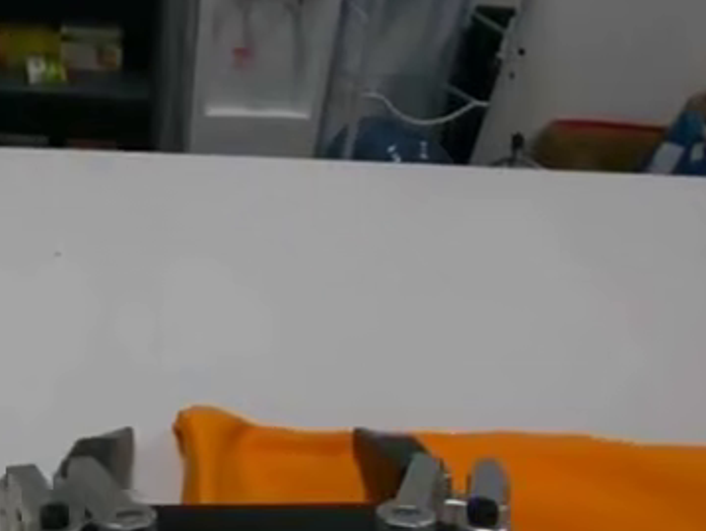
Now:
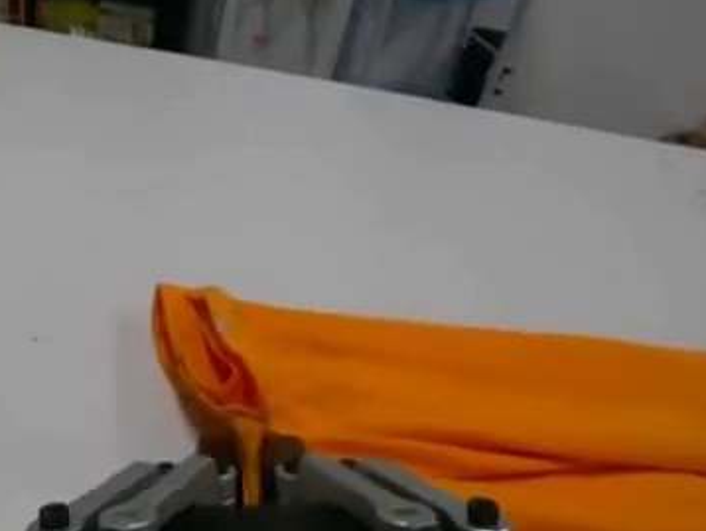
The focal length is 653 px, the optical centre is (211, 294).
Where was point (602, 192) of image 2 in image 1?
out of view
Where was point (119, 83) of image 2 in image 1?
[57, 233]
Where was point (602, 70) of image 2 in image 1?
[619, 35]
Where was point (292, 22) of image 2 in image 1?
[276, 29]
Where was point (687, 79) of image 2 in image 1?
out of view
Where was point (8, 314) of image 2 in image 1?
out of view
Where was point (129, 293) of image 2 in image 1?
out of view
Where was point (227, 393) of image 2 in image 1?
out of view
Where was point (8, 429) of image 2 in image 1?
out of view
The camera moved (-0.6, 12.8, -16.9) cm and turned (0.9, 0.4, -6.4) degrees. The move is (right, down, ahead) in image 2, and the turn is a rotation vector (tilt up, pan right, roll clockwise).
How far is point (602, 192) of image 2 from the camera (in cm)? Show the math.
Same point in image 1: out of view, so can't triangulate
Depth ≈ 50.9 cm
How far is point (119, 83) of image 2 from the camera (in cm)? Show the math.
Same point in image 1: (57, 233)
Lens distortion: small
With the camera's turn undone = (57, 233) rotated by (-0.9, -0.4, 6.4) degrees = (60, 226)
Disparity in y = 226 − 83 = 143 px
Pixels from centre = 226 − 294 = -68 px
Depth = (focal length × move down − pixels from centre × move ahead) ÷ disparity = (653 × 12.8 − (-68) × (-16.9)) ÷ 143 = (8358.4 − 1149.2) ÷ 143 = 7209.2 ÷ 143 = 50.4 cm
